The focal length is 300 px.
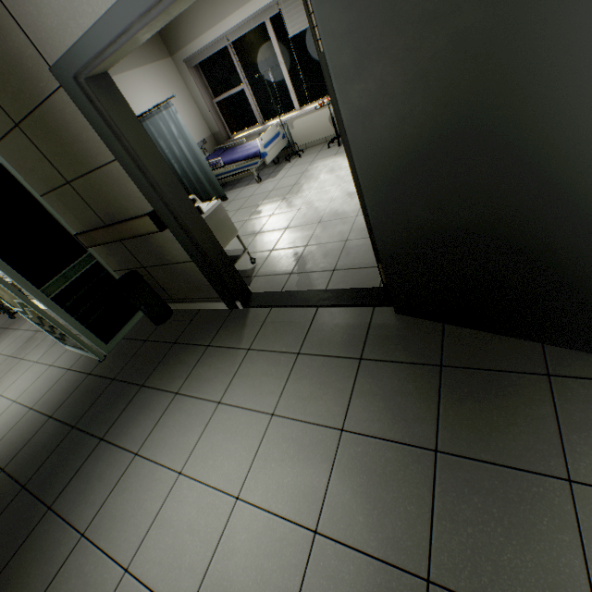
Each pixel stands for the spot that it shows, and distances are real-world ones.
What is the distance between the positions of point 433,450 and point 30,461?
3.30m

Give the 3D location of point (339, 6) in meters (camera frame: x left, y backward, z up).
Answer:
(-0.16, -1.09, 1.07)

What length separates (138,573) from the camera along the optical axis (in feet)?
5.26

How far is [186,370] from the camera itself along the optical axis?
106 inches

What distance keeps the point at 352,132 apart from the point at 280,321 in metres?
1.67

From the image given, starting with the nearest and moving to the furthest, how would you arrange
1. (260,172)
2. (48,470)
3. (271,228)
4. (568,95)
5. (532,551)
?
(568,95)
(532,551)
(48,470)
(271,228)
(260,172)

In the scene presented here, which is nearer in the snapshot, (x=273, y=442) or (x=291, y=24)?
(x=273, y=442)

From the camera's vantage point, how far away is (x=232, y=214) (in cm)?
540

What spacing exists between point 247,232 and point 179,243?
1.94 metres

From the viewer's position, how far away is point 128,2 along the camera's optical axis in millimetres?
1431

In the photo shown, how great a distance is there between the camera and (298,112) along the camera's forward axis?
6.22m

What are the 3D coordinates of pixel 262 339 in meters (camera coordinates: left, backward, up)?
(0.30, -2.59, -0.38)

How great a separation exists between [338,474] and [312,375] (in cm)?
67

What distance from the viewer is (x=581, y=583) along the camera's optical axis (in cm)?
103

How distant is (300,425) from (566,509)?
4.10 ft

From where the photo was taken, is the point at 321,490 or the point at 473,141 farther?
the point at 321,490

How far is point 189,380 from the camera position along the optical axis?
2.57 metres

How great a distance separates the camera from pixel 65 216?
3057 mm

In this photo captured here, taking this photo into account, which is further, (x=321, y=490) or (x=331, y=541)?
(x=321, y=490)

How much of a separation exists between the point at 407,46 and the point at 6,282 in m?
3.53

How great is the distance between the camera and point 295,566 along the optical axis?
4.47 ft

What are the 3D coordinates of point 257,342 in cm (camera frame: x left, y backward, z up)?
(34, -258, -41)

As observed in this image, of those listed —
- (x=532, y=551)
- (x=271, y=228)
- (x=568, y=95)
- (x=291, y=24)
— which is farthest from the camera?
(x=291, y=24)
